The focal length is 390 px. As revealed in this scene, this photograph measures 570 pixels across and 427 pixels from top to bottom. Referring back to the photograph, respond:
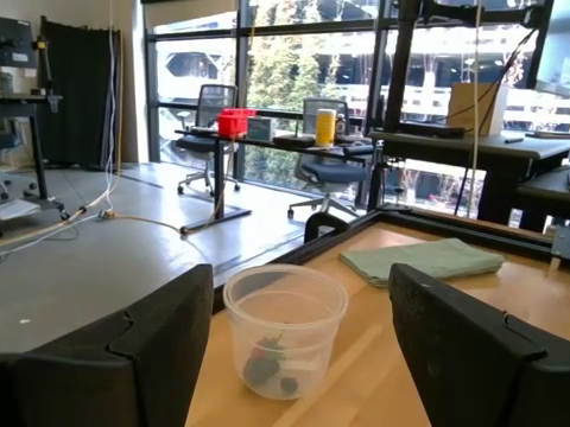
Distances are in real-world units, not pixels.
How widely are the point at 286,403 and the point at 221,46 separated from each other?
13.848ft

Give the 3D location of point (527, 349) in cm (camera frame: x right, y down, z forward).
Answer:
(3.9, 2.2, 6.3)

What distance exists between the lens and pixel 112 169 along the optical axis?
4.545 m

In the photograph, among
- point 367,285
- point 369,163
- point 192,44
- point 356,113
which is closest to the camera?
point 367,285

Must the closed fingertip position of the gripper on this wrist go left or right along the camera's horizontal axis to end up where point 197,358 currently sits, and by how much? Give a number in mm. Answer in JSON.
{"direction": "left", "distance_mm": 26}

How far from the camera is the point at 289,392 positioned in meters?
0.322

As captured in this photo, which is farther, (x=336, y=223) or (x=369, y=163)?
(x=369, y=163)

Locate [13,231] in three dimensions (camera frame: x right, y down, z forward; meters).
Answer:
(-2.013, 0.136, 2.740)

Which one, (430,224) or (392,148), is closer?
(430,224)

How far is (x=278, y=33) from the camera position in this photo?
3.673 meters

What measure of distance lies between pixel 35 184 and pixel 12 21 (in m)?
1.475

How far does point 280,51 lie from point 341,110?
59.91 inches

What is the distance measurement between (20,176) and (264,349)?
414.4cm

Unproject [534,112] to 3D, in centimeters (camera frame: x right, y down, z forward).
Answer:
(159.6, -64.9, 251.2)

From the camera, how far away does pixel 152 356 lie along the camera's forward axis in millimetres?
65

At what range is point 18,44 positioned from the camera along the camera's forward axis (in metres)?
2.563

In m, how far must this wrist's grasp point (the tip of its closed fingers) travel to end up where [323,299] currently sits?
0.260

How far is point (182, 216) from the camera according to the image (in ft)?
10.589

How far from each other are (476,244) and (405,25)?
27.80 inches

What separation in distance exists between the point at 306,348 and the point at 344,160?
1.789 meters

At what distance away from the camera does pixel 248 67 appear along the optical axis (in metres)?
3.905

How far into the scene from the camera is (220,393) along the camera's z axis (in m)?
0.328

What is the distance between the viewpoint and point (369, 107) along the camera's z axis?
11.310 ft

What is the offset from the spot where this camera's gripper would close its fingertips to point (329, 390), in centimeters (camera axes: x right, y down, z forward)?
(3.4, 13.9, 23.3)

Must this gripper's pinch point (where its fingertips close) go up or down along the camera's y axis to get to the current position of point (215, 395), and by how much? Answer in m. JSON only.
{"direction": "down", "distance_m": 0.136}

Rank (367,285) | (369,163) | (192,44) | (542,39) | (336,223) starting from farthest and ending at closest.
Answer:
(192,44)
(369,163)
(542,39)
(336,223)
(367,285)

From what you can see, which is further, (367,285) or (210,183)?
(210,183)
